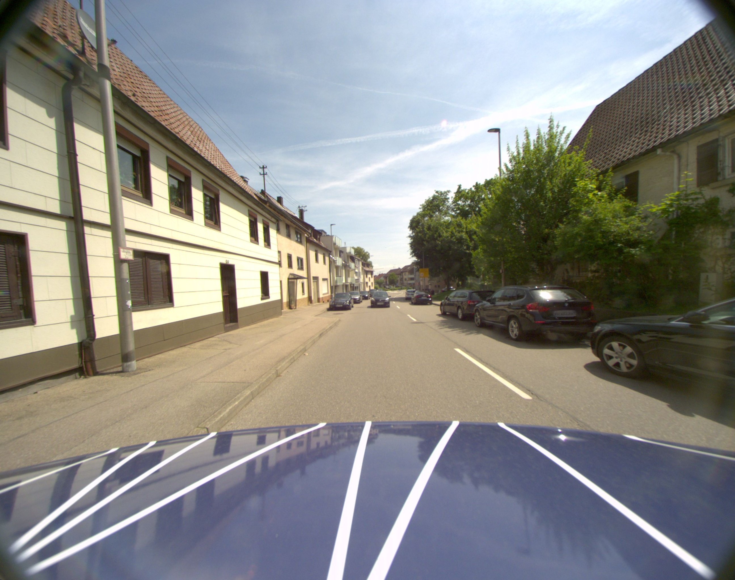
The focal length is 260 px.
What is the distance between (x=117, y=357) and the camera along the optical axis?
427 cm

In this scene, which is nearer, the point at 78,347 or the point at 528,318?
the point at 78,347

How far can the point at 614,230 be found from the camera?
7.19 meters

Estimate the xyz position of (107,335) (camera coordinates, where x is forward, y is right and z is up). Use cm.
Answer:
(459, -466, -75)

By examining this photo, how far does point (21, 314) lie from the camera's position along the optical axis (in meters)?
3.44

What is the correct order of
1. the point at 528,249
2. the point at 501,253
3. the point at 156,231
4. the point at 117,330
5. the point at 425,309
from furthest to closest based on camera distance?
the point at 425,309 → the point at 501,253 → the point at 528,249 → the point at 156,231 → the point at 117,330

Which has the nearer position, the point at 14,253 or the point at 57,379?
the point at 14,253

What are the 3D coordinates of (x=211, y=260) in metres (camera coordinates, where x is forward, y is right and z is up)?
(7.84, -4.77, 0.99)

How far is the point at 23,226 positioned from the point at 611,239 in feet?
40.2

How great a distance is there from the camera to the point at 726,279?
675cm

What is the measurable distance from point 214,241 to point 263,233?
5028 mm

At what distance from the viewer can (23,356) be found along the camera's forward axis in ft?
11.4

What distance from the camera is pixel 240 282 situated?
960 centimetres

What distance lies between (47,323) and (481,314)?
10340mm

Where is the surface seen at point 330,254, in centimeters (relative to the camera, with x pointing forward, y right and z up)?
(3393, -503, 510)

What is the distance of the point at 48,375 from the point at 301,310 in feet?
52.1

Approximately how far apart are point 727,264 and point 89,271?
14276 mm

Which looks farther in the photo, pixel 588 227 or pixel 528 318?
pixel 588 227

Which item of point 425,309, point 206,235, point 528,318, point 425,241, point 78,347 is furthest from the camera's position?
point 425,241

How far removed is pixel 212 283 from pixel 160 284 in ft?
6.24

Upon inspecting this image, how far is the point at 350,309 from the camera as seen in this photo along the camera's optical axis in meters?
20.5

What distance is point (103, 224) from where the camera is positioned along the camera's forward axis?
4638mm

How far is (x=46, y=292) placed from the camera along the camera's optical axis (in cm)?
374
